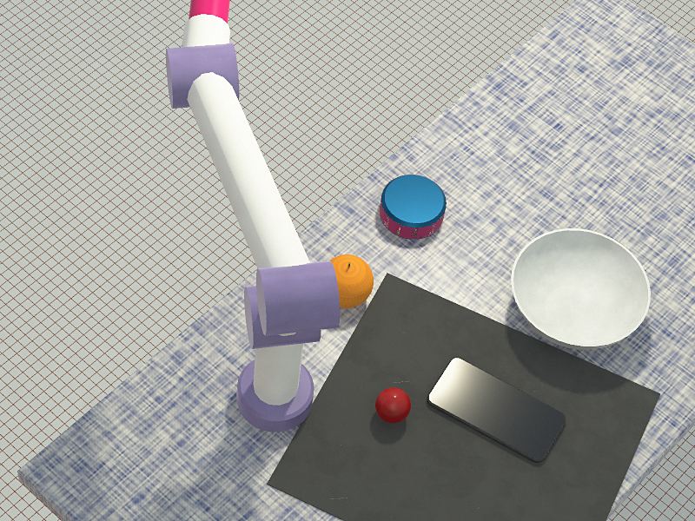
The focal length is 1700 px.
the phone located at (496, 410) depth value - 2.06 m.
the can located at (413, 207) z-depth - 2.19 m.
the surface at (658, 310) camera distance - 2.17 m.
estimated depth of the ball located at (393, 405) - 2.02 m.
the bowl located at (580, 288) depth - 2.18 m.
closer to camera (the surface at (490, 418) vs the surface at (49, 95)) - The surface at (490, 418).
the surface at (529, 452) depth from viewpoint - 2.03 m.
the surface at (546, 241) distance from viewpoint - 2.16 m.
